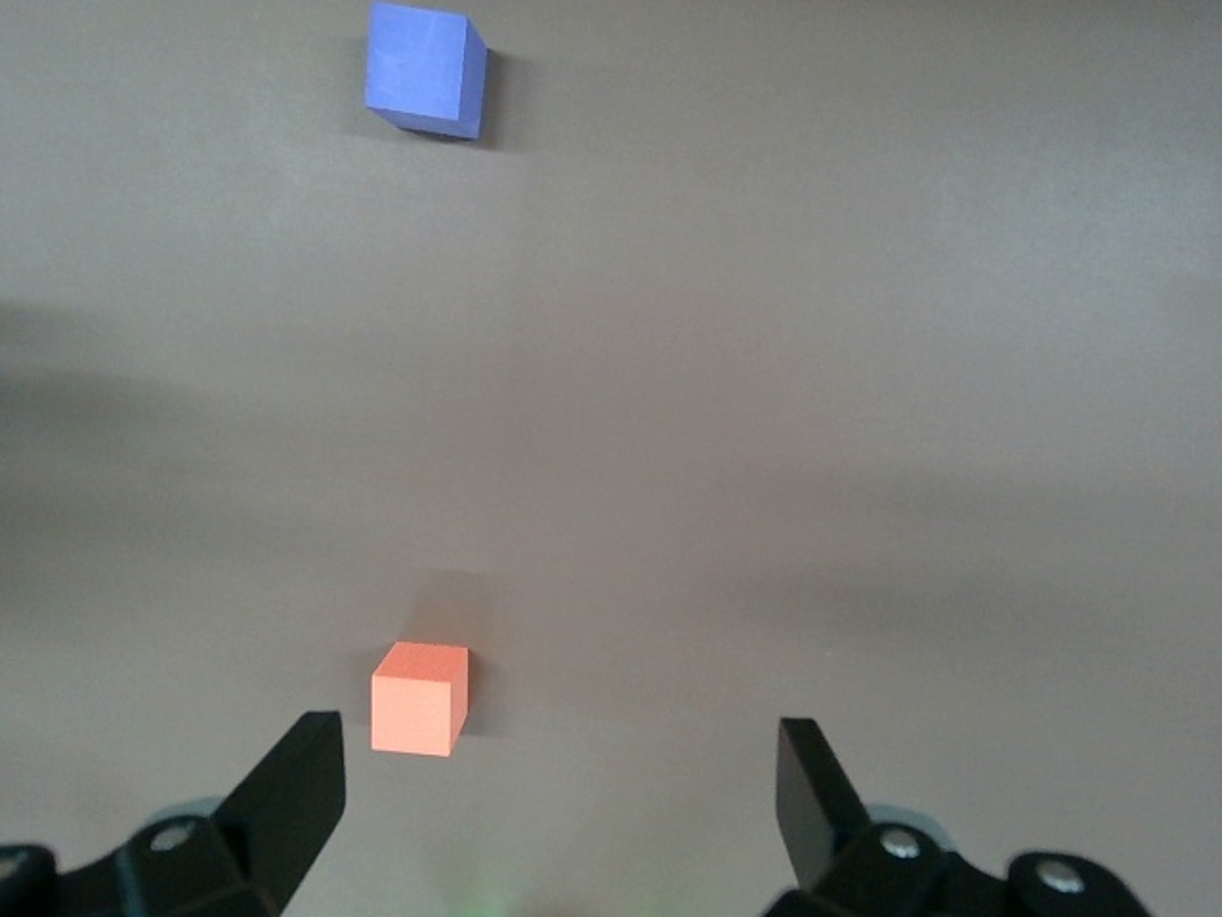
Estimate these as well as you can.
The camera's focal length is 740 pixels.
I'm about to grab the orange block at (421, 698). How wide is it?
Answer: About 0.074 m, judging by the image.
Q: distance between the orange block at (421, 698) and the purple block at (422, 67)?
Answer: Close to 0.430 m.
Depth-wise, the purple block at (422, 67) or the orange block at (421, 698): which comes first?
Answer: The purple block is in front.
